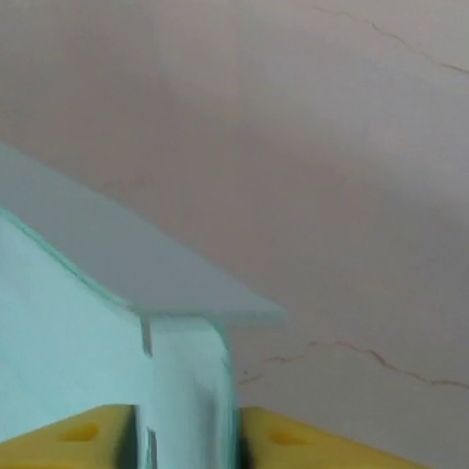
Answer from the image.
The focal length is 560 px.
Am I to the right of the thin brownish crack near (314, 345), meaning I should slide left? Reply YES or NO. NO.
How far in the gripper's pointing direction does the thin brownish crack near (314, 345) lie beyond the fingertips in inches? Around 4.9 inches to go.
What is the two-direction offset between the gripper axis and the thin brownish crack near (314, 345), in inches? You'd move 2.2 inches to the right and 3.1 inches down.
